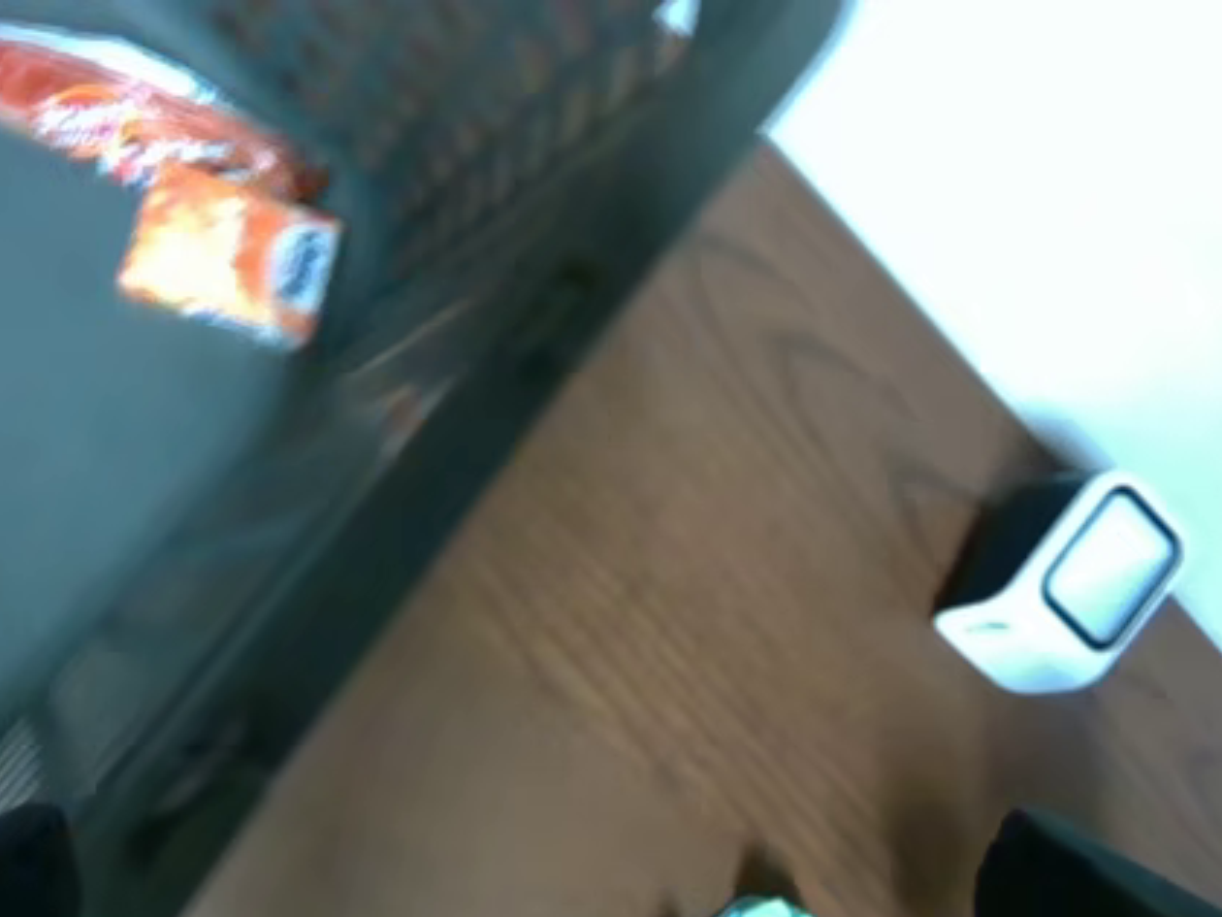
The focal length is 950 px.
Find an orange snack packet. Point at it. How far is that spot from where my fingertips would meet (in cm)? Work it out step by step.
Where the fingertips would meet: at (513, 860), depth ≈ 9.5 cm
Orange snack packet: at (228, 263), depth ≈ 36.5 cm
Forward = object depth − fingertip depth = 36.5 − 9.5 = 27.0 cm
Right of the fingertips ≈ -11.3 cm
Down from the fingertips ≈ -13.5 cm
Distance = √(forward² + right² + down²) = √(27.0² + (-11.3)² + (-13.5)²) = 32.2 cm
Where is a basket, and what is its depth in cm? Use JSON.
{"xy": [530, 129], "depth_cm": 31.2}
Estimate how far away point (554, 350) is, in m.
0.17
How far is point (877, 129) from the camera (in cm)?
53.6
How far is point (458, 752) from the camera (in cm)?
45.1
